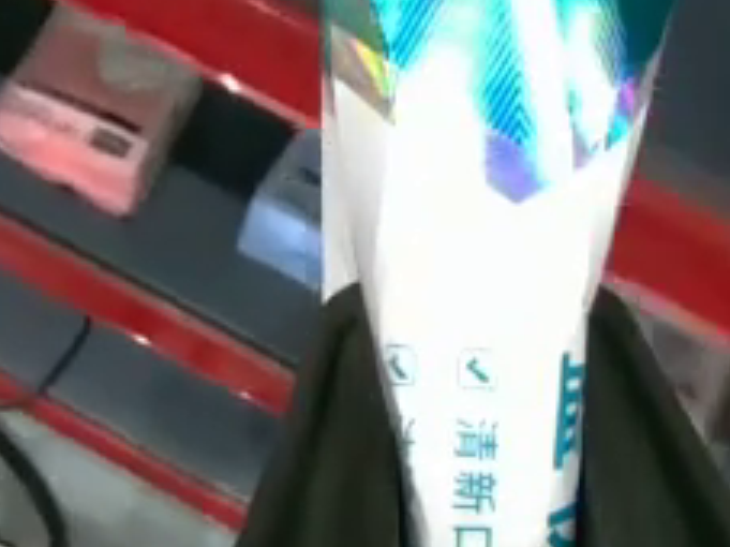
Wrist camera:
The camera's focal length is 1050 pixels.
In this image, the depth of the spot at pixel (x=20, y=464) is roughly 114.1 centimeters.
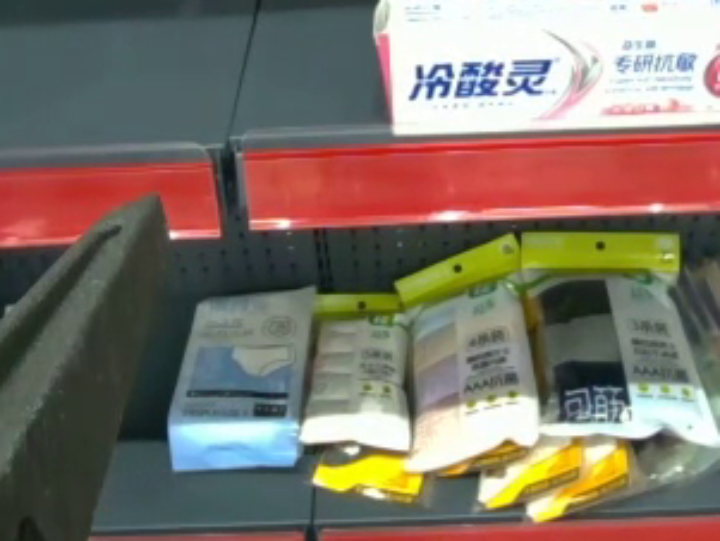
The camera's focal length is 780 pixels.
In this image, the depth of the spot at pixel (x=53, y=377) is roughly 9.3 centimeters.
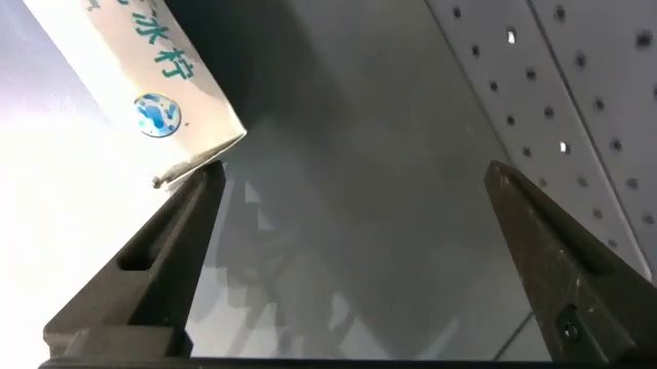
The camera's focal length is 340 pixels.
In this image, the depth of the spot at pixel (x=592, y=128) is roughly 17.5 centimeters.
